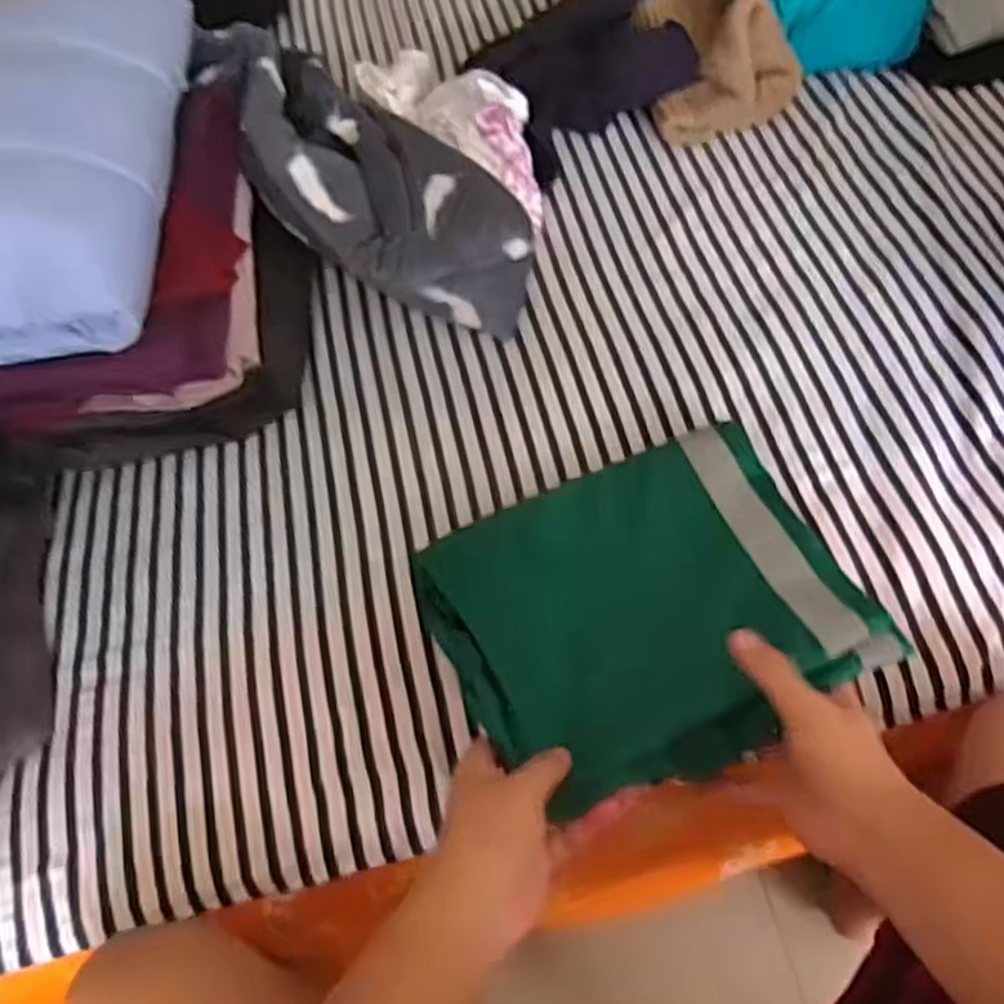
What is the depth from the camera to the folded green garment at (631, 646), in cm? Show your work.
Edges: (464, 712), (822, 543)
Physical size across the line of sight ≈ 28.0 cm
Size in the image = √((822 − 464)² + (712 − 543)²) = 396 px
Focal length ≈ 880 px
Depth = focal length × physical size ÷ size in the image = 880 × 28.0 ÷ 396 = 62.2 cm
